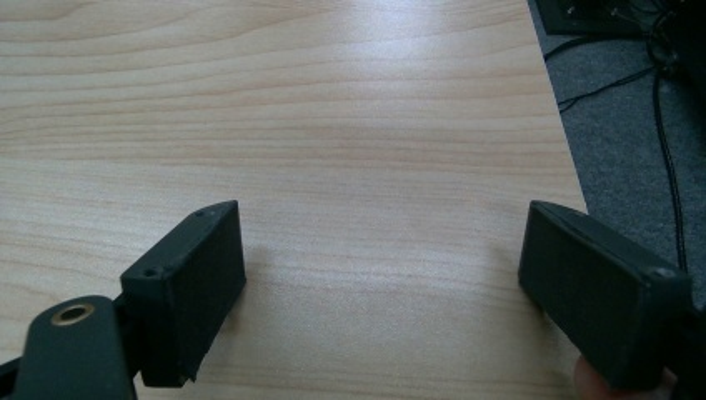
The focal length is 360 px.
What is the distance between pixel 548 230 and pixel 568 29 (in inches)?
54.65

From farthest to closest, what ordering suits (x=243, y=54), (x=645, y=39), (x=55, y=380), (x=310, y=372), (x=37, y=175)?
1. (x=645, y=39)
2. (x=243, y=54)
3. (x=37, y=175)
4. (x=310, y=372)
5. (x=55, y=380)

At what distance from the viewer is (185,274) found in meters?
0.064

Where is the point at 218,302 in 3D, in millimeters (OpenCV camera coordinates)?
(-28, 21, 75)

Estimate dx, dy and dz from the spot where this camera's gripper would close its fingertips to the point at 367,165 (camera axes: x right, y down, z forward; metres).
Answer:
(-0.004, -0.018, 0.008)

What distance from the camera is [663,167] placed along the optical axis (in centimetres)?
94.1

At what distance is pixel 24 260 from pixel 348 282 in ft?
0.310

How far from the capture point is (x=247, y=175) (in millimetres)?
119

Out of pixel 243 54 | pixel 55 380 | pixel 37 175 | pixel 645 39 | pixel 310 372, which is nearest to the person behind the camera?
pixel 55 380

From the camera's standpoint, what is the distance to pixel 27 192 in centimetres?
11.5

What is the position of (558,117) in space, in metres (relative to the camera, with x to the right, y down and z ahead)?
(0.075, -0.030, 0.131)

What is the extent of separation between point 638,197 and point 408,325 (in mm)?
1067

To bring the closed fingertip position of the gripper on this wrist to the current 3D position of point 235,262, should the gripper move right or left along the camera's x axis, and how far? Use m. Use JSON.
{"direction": "left", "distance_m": 0.035}

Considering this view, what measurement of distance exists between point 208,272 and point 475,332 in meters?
0.069

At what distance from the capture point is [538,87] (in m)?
0.138

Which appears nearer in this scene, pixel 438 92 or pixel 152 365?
pixel 152 365

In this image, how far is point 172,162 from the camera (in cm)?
12.1

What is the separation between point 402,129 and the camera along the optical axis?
0.419ft

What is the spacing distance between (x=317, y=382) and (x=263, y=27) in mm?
139

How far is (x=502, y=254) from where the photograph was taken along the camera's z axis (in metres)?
0.106

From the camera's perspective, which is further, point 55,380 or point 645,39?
point 645,39

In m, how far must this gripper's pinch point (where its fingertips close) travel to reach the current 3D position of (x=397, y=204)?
0.007

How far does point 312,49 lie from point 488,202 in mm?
92

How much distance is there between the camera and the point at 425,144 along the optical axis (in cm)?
12.5

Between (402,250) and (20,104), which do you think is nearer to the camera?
(402,250)

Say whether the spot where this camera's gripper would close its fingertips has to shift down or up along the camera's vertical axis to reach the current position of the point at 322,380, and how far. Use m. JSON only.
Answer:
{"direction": "down", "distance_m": 0.039}

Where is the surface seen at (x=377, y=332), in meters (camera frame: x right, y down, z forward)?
(0.007, 0.035, 0.096)
